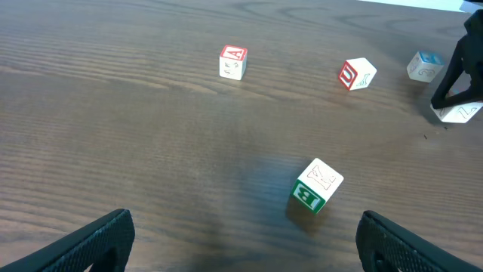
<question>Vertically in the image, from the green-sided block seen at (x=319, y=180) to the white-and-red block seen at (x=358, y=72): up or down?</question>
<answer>up</answer>
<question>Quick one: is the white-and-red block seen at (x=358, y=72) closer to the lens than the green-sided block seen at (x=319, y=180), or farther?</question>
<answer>farther</answer>
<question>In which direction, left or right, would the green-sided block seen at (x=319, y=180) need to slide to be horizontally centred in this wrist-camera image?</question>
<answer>left</answer>
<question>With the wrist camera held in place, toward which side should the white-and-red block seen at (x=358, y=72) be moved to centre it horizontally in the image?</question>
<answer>left</answer>
